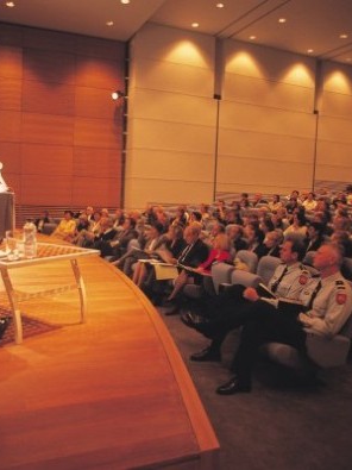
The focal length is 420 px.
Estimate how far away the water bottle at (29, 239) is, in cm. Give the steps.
Edge pixels: (29, 221), (29, 258)
Physical size ≈ 20.0 cm
Size in the image = 258 - 221 = 37 px
Depth = focal length * physical size / size in the image = 420 * 20.0 / 37 = 227.0 cm
